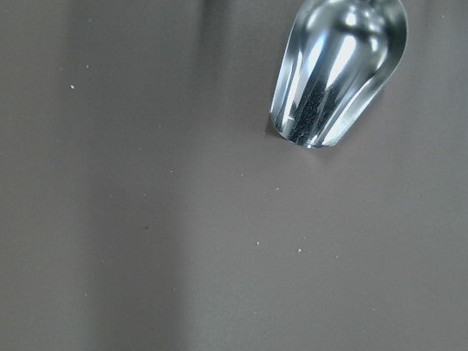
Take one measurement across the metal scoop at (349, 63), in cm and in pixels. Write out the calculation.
Physical size: about 9.2 cm
Edge pixels: (288, 43), (388, 76)
Size in the image = sqrt((388 - 288)^2 + (76 - 43)^2) = 105 px
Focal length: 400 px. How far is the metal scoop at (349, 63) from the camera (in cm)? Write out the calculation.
Depth = focal length * physical size / size in the image = 400 * 9.2 / 105 = 35.0 cm
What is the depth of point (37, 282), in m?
0.377
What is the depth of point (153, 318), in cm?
38.3
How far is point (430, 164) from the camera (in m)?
0.386
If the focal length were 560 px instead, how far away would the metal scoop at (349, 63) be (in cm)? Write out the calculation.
Depth = focal length * physical size / size in the image = 560 * 9.2 / 105 = 49.1 cm
